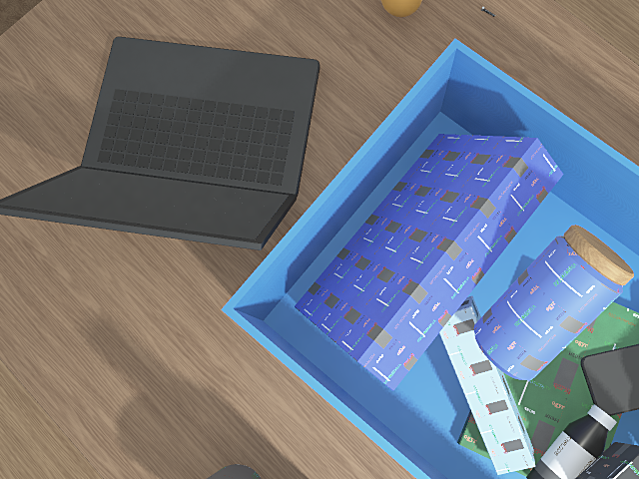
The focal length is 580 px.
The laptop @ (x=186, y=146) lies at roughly 82.3 centimetres from the camera.
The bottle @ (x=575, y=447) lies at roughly 63.4 centimetres from the camera.
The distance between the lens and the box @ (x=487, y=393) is 63.3 centimetres.
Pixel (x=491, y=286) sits 75.0 centimetres from the camera.
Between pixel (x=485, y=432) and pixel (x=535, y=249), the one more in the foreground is pixel (x=485, y=432).
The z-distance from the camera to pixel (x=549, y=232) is 75.9 centimetres.
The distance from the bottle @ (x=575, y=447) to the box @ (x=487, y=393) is 11.9 centimetres.
